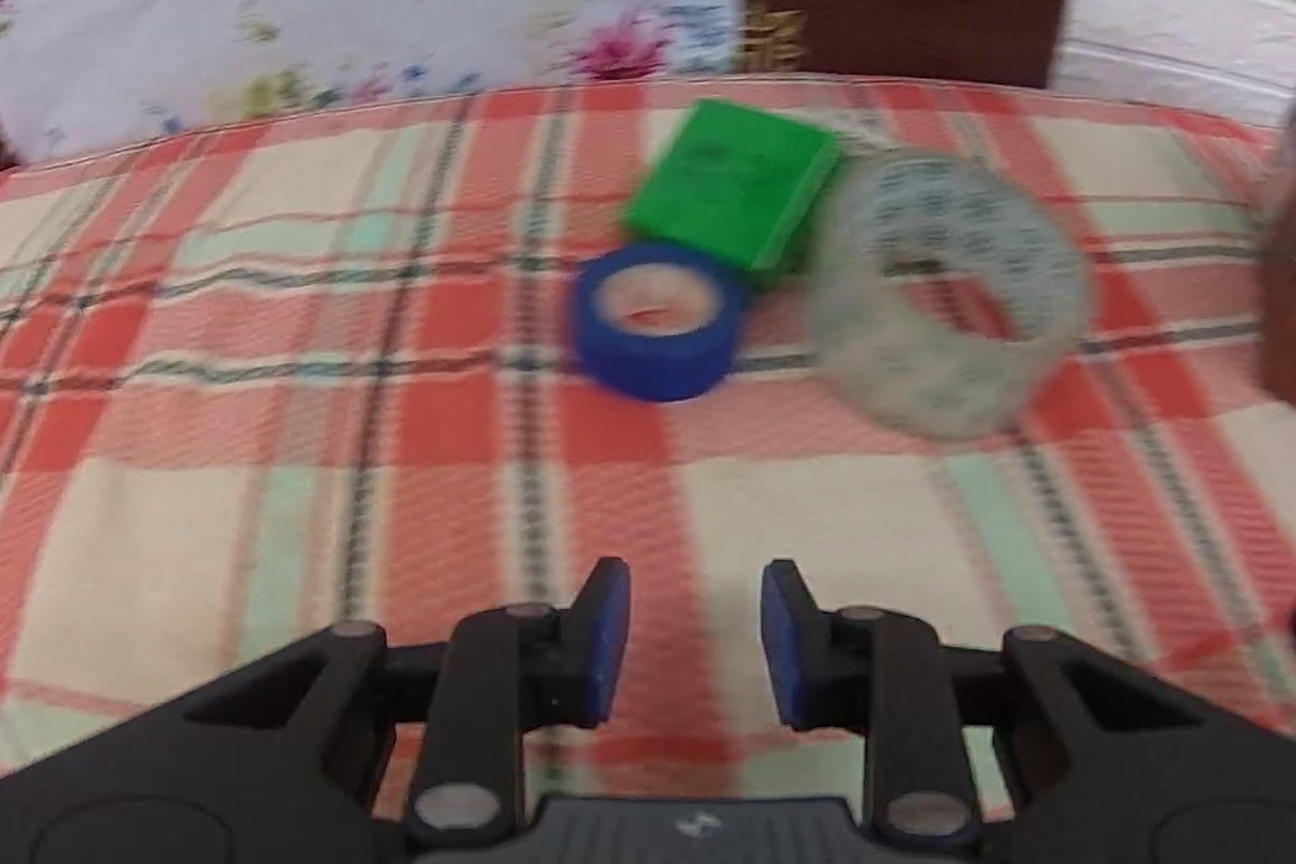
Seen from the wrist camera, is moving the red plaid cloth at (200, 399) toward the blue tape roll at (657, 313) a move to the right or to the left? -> Right
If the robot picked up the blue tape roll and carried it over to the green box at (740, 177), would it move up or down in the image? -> Up
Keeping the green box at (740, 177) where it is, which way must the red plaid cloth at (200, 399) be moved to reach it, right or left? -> Right
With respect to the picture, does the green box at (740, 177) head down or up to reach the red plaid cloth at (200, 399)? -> Down
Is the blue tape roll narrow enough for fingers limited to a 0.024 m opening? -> No
